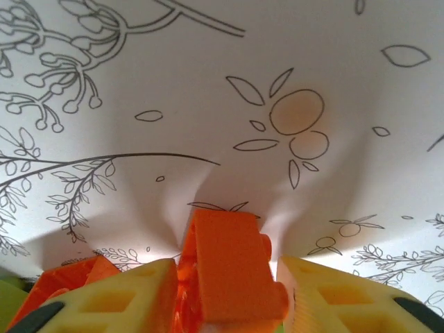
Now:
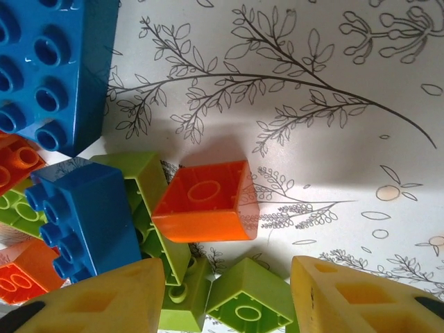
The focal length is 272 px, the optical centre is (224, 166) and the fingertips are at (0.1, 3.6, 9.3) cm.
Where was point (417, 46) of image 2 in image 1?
[88, 86]
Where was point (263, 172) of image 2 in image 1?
[100, 253]
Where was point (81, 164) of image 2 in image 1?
out of view
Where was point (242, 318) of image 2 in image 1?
out of view
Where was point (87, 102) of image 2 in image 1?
out of view
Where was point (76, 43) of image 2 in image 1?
out of view
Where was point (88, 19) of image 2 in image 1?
out of view
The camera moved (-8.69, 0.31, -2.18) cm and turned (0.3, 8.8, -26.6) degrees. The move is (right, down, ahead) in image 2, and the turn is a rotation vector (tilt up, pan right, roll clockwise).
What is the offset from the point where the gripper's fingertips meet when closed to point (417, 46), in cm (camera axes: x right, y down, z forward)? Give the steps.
Same point in image 1: (88, 86)
Lens distortion: small
With the camera's turn undone = (88, 86) rotated by (-0.3, -8.8, 26.6) degrees = (89, 15)
Shift in x = 89 - 417 = -328 px
Pixels from centre = 89 - 224 = -135 px
Depth = (focal length * move right - pixels from centre * move ahead) / shift = (272 * (-8.69) - (-135) * (-2.18)) / (-328) = (-2363.68 - 294.3) / (-328) = -2657.98 / (-328) = 8.1 cm
Right of the camera ~ 5.9 cm
Down from the camera ~ -3.6 cm
From the fingertips = (right, down, depth) - fingertips = (5.9, -3.6, 8.1) - (0.1, 3.6, 9.3) = (5.8, -7.2, -1.2) cm
If I closed now, would that point be between the fingertips? no
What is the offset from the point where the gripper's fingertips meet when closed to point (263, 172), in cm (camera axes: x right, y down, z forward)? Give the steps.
Same point in image 1: (100, 253)
Lens distortion: small
With the camera's turn undone = (100, 253) rotated by (-0.3, -8.8, 26.6) degrees = (16, 182)
Shift in x = 16 - 263 = -247 px
Pixels from centre = 16 - 224 = -208 px
Depth = (focal length * move right - pixels from centre * move ahead) / shift = (272 * (-8.69) - (-208) * (-2.18)) / (-247) = (-2363.68 - 453.44) / (-247) = -2817.12 / (-247) = 11.4 cm
Right of the camera = (x - centre x) * depth / focal length = (263 - 224) * 11.4 / 272 = 1.6 cm
Down from the camera = (y - centre y) * depth / focal length = (172 - 166) * 11.4 / 272 = 0.3 cm
From the fingertips = (right, down, depth) - fingertips = (1.6, 0.3, 11.4) - (0.1, 3.6, 9.3) = (1.5, -3.3, 2.1) cm
If I closed now, would that point be between the fingertips? no
